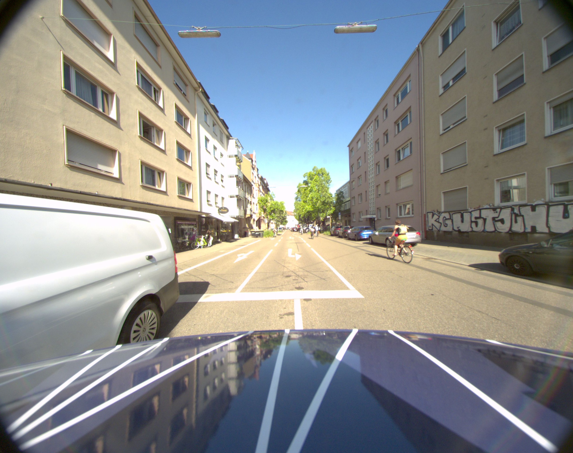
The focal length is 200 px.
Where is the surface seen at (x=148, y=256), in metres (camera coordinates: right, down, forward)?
(-1.95, 0.38, 2.82)

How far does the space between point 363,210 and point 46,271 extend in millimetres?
31463

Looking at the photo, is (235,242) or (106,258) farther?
(235,242)

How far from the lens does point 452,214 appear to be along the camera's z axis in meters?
13.5

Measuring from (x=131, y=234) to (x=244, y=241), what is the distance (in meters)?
23.8

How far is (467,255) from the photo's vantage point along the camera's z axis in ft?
31.3

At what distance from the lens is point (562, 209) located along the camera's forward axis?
8028 millimetres

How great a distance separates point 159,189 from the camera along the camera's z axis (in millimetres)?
13358

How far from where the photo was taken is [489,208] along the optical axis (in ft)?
36.0

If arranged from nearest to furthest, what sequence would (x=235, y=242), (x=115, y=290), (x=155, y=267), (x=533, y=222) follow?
(x=115, y=290), (x=155, y=267), (x=533, y=222), (x=235, y=242)

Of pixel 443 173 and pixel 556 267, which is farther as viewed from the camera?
pixel 443 173

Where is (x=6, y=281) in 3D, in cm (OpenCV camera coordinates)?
(-193, 36, 138)

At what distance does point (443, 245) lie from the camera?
13.3 meters

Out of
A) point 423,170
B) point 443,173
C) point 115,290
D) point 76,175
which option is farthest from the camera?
point 423,170

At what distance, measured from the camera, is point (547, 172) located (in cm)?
847

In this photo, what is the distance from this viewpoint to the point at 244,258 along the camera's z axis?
11.6 m

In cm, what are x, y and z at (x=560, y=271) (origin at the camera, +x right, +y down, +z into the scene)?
(665, 104, 489)

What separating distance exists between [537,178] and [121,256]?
47.9 feet

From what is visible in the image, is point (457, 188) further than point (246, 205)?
No

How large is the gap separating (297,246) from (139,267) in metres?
13.8

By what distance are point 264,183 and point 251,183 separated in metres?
22.8

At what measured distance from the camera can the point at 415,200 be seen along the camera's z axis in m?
17.3

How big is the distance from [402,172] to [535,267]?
15964 mm
